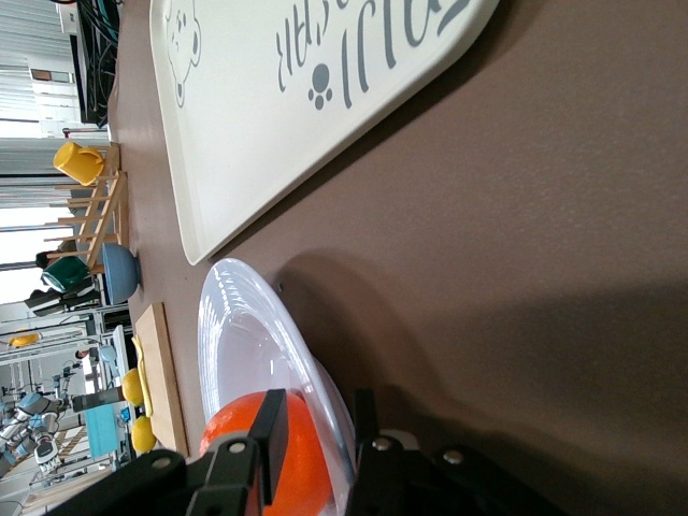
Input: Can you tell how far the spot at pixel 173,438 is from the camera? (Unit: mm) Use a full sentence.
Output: The spot at pixel 173,438 has a depth from the camera of 625 mm.
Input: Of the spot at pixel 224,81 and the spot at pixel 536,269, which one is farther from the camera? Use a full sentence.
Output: Depth comparison of the spot at pixel 536,269 and the spot at pixel 224,81: the farther is the spot at pixel 224,81.
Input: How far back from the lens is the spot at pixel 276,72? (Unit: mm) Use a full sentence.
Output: In this image, the depth of the spot at pixel 276,72 is roughly 221 mm.
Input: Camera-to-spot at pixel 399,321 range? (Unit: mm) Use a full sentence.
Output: The depth of the spot at pixel 399,321 is 163 mm.
